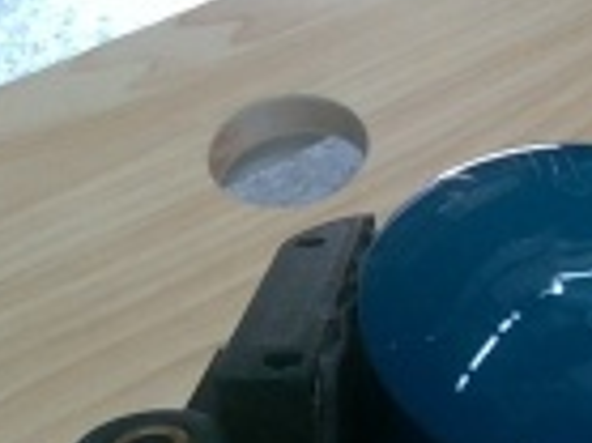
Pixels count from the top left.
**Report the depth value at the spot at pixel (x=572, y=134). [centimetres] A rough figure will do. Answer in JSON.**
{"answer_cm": 29}

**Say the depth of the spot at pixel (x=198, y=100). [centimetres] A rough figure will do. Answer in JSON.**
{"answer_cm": 32}

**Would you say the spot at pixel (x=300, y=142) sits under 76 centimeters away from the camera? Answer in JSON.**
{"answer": true}

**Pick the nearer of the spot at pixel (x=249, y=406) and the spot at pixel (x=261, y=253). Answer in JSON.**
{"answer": "spot at pixel (x=249, y=406)"}

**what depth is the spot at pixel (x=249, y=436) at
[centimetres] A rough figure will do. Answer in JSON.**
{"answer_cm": 8}

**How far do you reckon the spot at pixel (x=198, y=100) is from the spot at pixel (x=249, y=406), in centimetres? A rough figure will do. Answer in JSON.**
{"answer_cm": 25}

